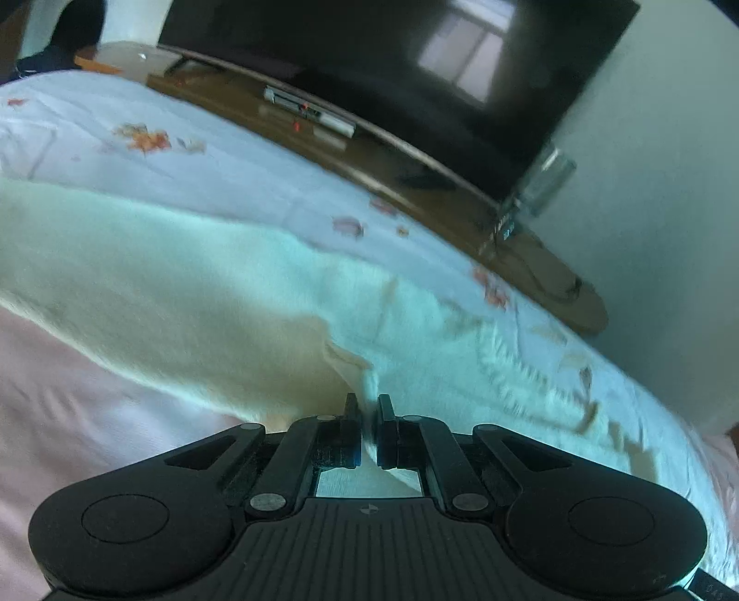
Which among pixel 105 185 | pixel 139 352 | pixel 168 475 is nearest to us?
pixel 168 475

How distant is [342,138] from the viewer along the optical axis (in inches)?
30.01

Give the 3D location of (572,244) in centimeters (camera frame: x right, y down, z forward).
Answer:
(63.1, -22.5, 92.1)

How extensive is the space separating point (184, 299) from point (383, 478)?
0.13 m

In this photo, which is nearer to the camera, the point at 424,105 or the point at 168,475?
the point at 168,475

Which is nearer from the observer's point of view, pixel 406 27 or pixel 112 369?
pixel 112 369

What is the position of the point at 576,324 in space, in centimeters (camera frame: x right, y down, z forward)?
(46.4, 1.7, 67.2)

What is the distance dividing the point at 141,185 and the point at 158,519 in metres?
0.24

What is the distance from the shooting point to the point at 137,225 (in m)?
0.17

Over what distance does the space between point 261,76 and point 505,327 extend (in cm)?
84.8

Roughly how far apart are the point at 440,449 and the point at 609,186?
107.8 cm

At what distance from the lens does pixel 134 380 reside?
0.378 ft

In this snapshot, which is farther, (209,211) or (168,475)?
(209,211)

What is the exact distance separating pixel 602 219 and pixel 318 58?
36.11 inches

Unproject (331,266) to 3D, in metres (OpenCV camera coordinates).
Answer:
(-0.025, -0.033, 0.227)

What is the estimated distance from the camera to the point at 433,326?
0.24 m

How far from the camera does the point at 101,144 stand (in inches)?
7.88

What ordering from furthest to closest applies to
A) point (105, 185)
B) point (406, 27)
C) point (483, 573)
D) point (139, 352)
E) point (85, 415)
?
point (406, 27), point (105, 185), point (139, 352), point (85, 415), point (483, 573)

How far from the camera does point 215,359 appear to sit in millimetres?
142

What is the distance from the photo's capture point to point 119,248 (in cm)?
15.2

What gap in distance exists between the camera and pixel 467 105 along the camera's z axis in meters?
0.61

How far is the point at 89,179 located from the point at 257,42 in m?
0.78

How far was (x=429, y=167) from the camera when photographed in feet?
2.47
